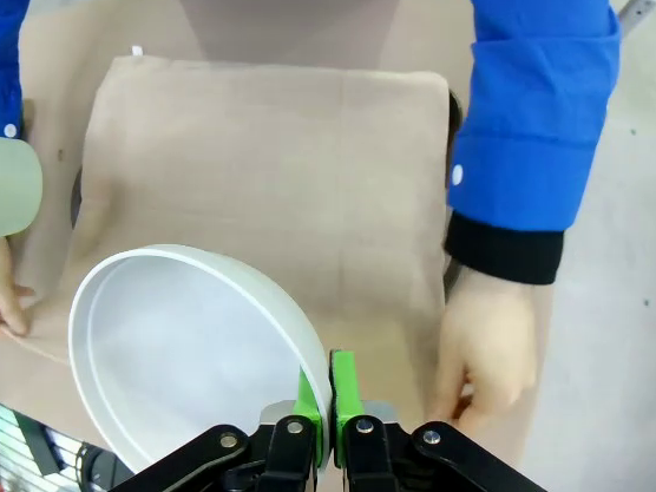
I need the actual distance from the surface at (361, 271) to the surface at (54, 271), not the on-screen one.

A straight line from the surface at (361, 271) to the surface at (54, 271) would be 0.374 meters long.

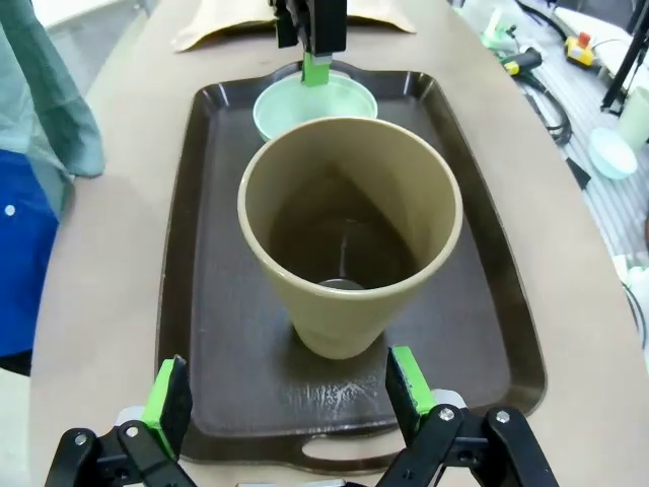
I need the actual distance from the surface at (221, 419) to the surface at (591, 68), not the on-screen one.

A straight line from the surface at (221, 419) to the surface at (591, 68) would be 1.183 meters long.

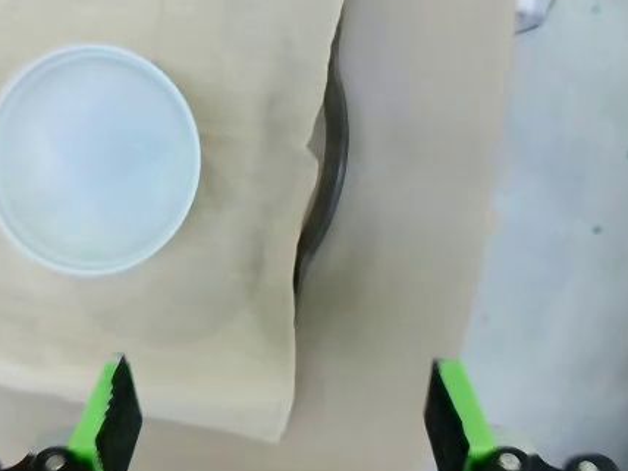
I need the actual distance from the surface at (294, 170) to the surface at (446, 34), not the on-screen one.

A straight line from the surface at (294, 170) to the surface at (446, 34) would be 0.129 meters long.

